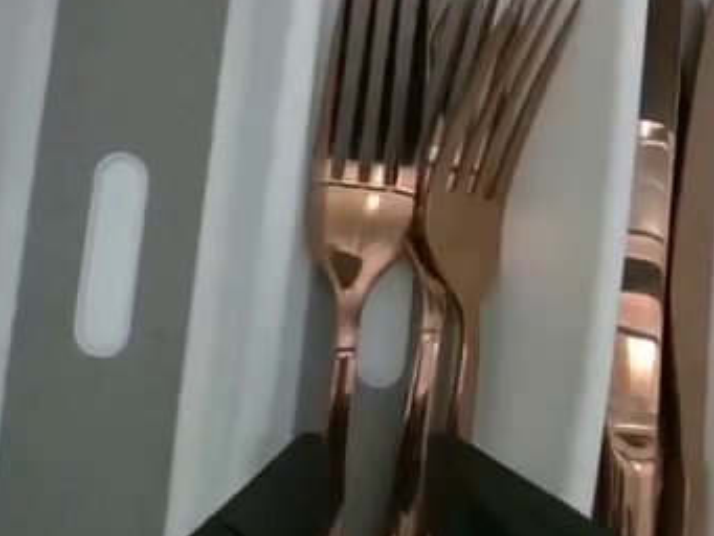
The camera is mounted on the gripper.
Q: Am I, at my fingertips, closer than 3 cm to the fork @ (361, 202)? (Y/N)
A: N
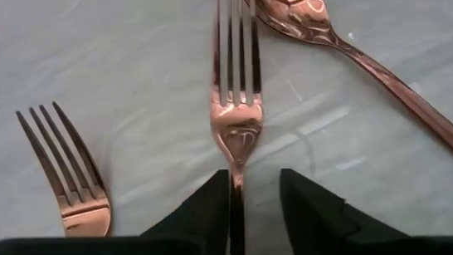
Q: Am I, at my fingertips, closer than 4 cm to the spoon @ (289, 4)? (Y/N)
A: N
